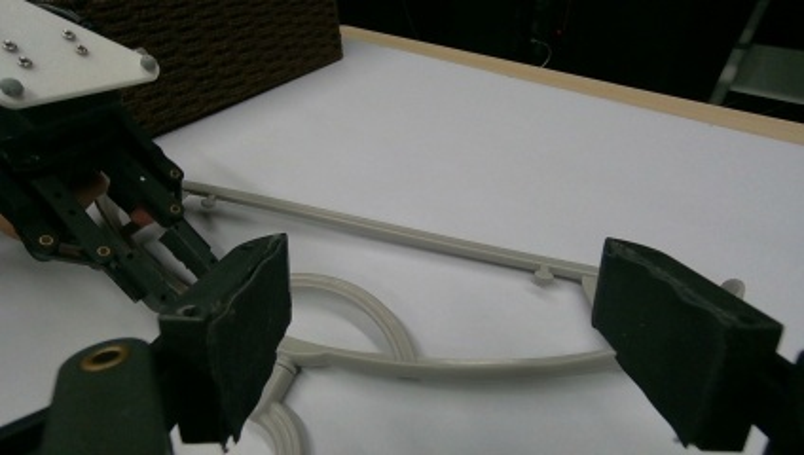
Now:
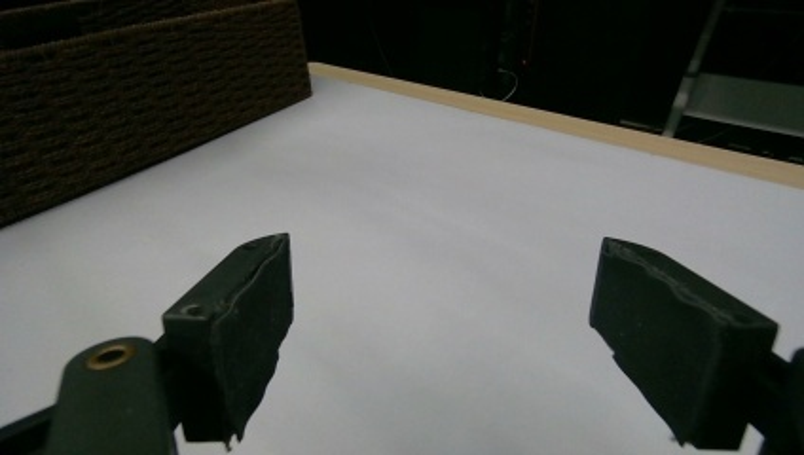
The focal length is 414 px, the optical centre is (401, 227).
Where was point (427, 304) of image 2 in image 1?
[466, 272]
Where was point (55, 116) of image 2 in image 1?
hidden
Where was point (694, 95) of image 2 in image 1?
[744, 69]
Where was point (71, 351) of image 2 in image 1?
[105, 305]
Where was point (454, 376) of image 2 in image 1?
[495, 346]
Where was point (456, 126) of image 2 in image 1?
[493, 90]
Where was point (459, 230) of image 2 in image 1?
[499, 197]
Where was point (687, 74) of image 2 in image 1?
[738, 46]
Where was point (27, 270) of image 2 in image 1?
hidden
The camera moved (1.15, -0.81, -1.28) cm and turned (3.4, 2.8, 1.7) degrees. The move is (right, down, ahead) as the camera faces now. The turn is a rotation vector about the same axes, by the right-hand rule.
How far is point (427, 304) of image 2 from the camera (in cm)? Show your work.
Match in image 1: (466, 272)
Lens distortion: small
Without the rotation = (466, 272) rotated by (-3.4, -2.8, -1.7) degrees = (448, 295)
Disparity in x = 448 - 427 = 21 px
Pixels from centre = 448 - 401 = 47 px
Depth = (focal length * move right - pixels from centre * move ahead) / disparity = (414 * 1.15 - 47 * (-1.28)) / 21 = (476.1 - (-60.16)) / 21 = 536.26 / 21 = 25.5 cm
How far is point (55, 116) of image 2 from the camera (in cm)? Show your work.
Match in image 1: hidden, so can't triangulate
Depth by eye ~ 33.9 cm
